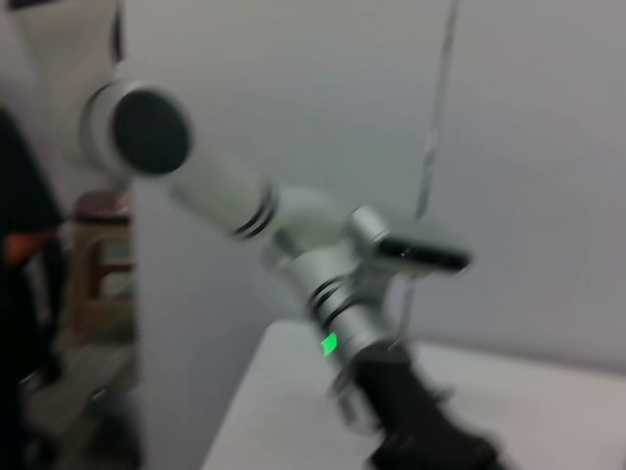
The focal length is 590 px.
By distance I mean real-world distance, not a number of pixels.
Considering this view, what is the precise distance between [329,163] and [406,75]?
14.1 centimetres

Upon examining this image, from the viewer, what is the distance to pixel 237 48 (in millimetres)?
717

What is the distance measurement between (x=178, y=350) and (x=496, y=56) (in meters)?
0.604

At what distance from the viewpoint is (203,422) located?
948mm

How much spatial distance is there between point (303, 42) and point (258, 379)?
0.398m

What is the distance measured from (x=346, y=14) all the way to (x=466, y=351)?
1.507ft

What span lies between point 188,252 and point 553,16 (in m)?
0.542

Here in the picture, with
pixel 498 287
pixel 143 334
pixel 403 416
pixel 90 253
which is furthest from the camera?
pixel 90 253

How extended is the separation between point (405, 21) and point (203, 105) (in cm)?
26.6

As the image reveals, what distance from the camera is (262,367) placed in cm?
71.7

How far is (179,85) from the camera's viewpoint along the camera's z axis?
746 millimetres

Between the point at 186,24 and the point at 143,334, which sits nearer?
the point at 186,24

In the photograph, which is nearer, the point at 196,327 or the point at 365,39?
the point at 365,39

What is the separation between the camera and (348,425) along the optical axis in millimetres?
603

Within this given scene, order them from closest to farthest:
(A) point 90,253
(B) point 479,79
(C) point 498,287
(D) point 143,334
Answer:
(B) point 479,79, (C) point 498,287, (D) point 143,334, (A) point 90,253

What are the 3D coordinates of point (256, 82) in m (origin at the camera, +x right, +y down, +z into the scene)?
(-0.076, -0.190, 0.728)

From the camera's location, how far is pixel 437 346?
2.655 feet

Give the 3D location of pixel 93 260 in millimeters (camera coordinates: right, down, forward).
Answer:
(-799, 82, 2111)

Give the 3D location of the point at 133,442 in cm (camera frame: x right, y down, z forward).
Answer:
(-50.1, 55.1, 161.3)

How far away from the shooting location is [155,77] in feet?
2.453

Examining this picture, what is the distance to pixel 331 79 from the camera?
71.1 cm

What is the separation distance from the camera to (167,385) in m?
0.933

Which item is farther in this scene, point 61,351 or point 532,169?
point 61,351
